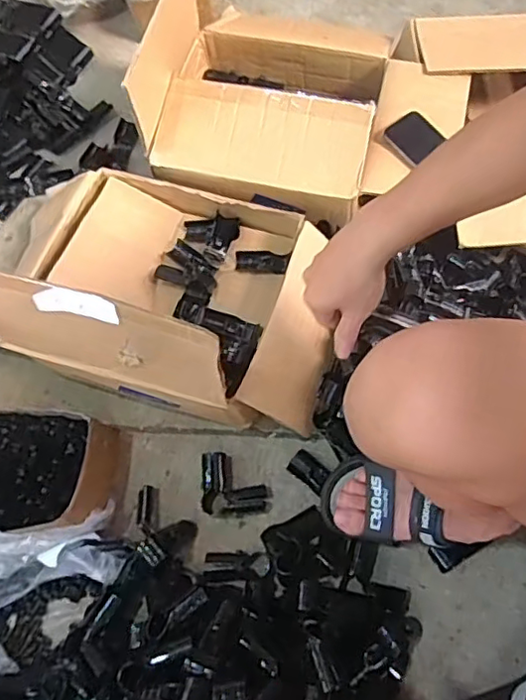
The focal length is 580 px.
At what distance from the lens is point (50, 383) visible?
0.909 meters

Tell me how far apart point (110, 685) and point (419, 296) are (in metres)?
0.549

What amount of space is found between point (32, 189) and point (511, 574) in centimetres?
92.5

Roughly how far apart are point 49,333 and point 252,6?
30.96 inches

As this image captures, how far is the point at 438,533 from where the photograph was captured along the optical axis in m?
0.670

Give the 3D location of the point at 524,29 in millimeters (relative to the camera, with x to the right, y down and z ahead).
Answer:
(423, -521, 854)

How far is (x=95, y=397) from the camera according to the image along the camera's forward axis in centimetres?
89.3

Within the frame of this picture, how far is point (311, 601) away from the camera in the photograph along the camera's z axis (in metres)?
0.699

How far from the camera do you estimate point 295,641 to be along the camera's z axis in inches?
27.32

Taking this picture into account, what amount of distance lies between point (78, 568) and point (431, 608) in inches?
16.90

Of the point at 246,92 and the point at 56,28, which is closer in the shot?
the point at 246,92

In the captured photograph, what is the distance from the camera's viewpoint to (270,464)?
81.8 cm

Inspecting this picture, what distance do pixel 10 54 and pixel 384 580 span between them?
40.69 inches

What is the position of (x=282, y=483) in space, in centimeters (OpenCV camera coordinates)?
(3.3, 17.6, 80.6)

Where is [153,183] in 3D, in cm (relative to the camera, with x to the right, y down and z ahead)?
(-15.0, -24.3, 85.6)

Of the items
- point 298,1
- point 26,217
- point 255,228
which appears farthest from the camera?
point 298,1

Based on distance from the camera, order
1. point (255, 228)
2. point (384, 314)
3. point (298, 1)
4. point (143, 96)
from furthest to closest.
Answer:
point (298, 1) > point (255, 228) > point (143, 96) > point (384, 314)

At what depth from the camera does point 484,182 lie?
17.52 inches

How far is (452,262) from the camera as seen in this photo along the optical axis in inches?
31.28

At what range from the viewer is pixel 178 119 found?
0.838 metres

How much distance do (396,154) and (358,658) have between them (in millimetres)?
647

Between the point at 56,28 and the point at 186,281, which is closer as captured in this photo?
the point at 186,281

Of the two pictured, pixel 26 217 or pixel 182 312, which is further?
pixel 26 217
